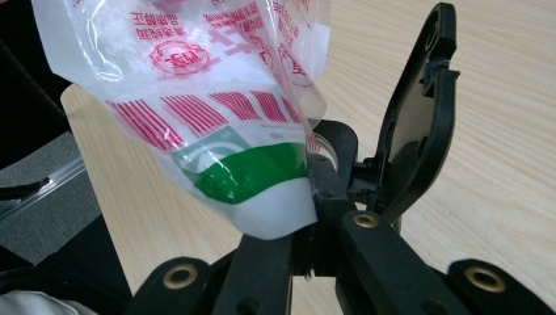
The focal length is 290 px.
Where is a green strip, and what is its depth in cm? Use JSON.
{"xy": [249, 171], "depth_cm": 6.8}
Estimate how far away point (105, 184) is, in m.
0.303
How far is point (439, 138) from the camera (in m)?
0.069
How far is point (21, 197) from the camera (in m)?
1.151
